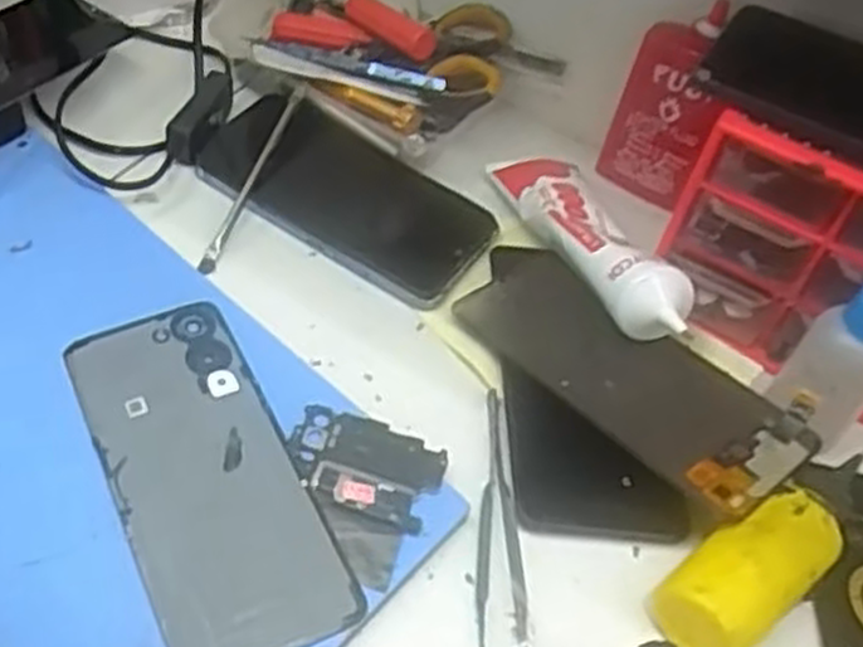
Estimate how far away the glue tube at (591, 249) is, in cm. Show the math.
Opposite edges: (510, 162), (683, 335)
True size ≈ 12.2 cm
Size in pixels = √((683 - 510)² + (335 - 162)²) = 245 px
Focal length ≈ 970 px
Depth = focal length · true size / size in pixels = 970 · 12.2 / 245 = 48.3 cm
